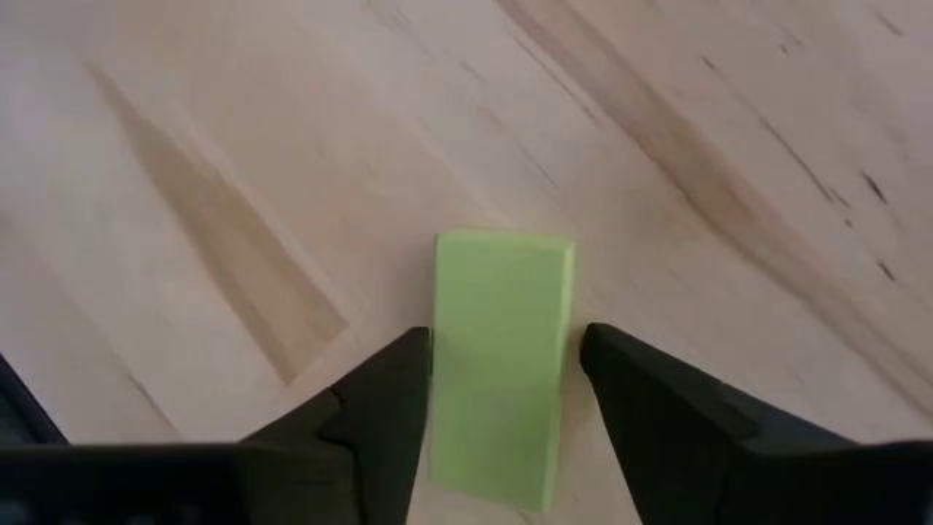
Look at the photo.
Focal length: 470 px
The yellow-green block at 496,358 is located 15 millimetres from the end effector's fingertips.
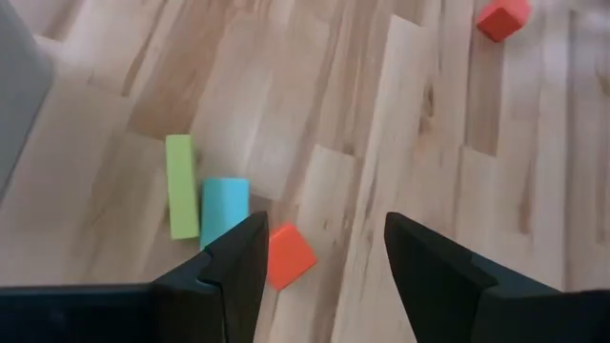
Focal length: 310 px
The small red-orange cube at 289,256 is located 88 millimetres from the end effector's fingertips.
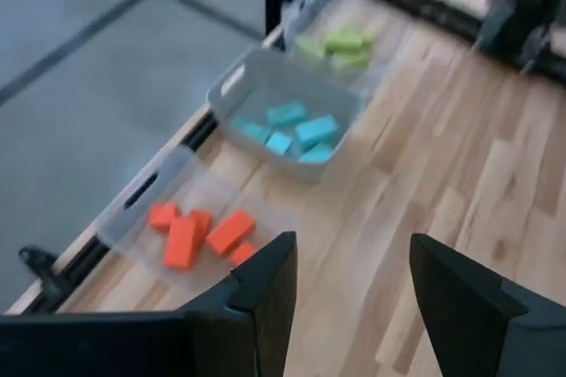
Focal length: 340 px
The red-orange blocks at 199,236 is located 381 millimetres from the end effector's fingertips.
